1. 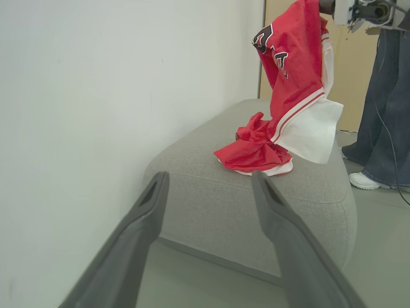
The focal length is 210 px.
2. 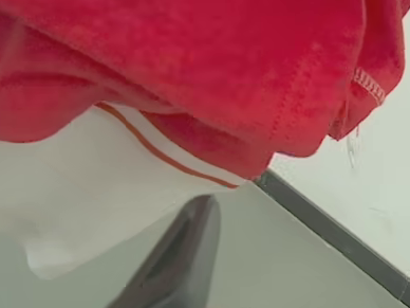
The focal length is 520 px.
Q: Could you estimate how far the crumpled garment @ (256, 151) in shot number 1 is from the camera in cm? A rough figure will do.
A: 46 centimeters
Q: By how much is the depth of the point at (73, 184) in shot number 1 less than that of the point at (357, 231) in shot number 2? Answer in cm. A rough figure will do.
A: 21 centimeters
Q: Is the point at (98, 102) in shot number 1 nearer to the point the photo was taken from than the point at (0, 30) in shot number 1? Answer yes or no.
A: no
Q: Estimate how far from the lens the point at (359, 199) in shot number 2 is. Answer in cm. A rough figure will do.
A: 70 centimeters
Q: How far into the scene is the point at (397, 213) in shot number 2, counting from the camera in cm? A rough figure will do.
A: 64 centimeters
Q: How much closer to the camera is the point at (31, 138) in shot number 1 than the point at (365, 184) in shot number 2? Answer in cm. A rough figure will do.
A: 28 centimeters
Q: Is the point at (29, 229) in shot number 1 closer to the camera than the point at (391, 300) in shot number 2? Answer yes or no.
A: yes
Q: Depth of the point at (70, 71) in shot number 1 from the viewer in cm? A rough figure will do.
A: 43 centimeters
